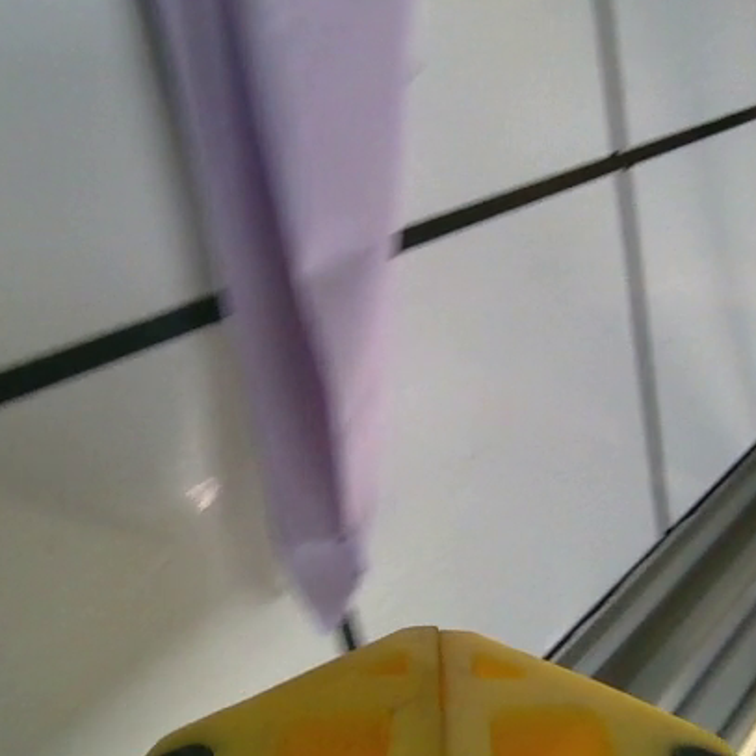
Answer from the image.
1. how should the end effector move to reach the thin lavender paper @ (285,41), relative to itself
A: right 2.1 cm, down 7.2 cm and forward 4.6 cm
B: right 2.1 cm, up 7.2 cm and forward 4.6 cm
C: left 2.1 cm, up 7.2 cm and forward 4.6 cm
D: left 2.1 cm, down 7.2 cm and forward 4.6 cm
C
